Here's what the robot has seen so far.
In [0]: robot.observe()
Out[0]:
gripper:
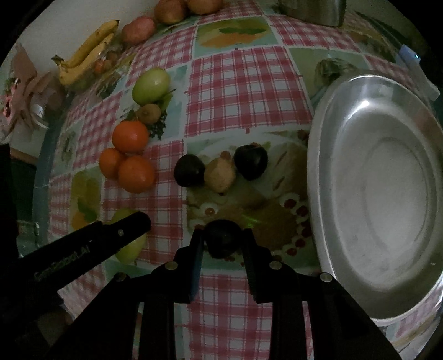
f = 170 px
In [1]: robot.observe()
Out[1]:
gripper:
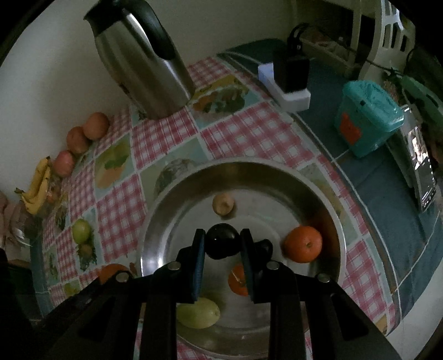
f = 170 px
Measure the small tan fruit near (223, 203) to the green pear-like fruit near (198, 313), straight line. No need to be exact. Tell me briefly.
0.12m
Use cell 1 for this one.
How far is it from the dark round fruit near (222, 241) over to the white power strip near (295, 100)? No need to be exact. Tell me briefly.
Roughly 0.22m.
